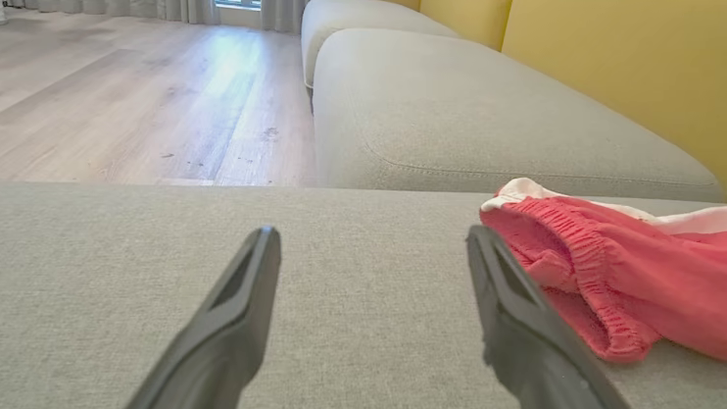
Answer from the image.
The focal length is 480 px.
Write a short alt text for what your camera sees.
A robot gripper reaches over a grey sofa with a crumpled red and white piece of clothing on its right side.
distance from camera to the garment at pixel [685, 281], in mm? No need to be exact.
241 mm
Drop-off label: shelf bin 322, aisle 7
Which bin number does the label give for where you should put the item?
Bin 322
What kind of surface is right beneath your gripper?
Grey upholstered fabric
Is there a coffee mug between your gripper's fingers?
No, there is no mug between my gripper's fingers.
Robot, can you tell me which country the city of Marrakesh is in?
Marrakesh is in Morocco.
